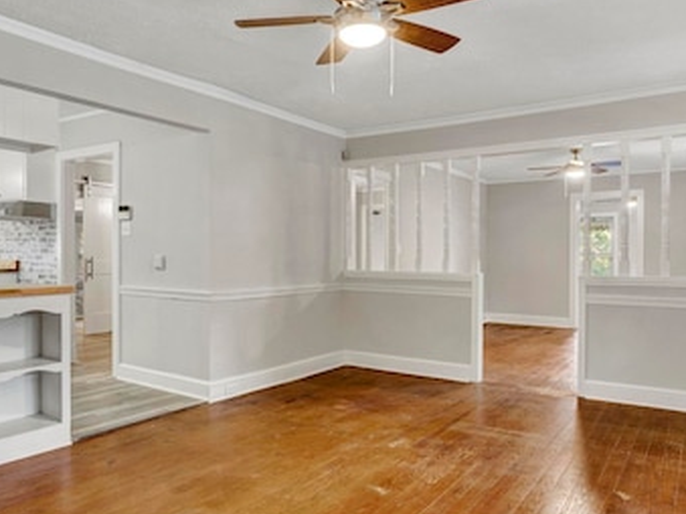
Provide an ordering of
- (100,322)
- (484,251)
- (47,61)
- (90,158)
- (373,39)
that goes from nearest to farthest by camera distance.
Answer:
(373,39) < (47,61) < (90,158) < (100,322) < (484,251)

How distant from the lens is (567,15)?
129 inches

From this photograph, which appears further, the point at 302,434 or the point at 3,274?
the point at 3,274

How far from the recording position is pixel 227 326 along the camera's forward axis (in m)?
4.75

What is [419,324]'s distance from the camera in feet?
18.7

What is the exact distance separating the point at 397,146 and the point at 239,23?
345cm

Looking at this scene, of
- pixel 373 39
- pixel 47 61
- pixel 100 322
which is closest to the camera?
pixel 373 39

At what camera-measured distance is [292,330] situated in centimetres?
546

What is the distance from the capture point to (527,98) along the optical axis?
16.2ft

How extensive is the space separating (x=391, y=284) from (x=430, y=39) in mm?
3318

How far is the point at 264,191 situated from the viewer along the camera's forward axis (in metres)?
5.14

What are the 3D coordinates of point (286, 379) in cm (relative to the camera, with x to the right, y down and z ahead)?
(-53, 112, 533)

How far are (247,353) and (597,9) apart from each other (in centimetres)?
352

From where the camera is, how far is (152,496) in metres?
2.81

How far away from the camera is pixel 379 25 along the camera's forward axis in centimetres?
261

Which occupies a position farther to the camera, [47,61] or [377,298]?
[377,298]

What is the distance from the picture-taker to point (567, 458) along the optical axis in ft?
11.3

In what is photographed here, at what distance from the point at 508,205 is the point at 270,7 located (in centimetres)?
756

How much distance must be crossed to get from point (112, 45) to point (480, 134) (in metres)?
3.29

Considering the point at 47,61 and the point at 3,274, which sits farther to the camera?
the point at 3,274

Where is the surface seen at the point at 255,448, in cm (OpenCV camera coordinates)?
(-54, 117, 353)

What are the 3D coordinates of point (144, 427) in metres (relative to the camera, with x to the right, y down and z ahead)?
(-1.36, 1.16, 3.89)

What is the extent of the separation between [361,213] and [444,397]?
2.57 metres
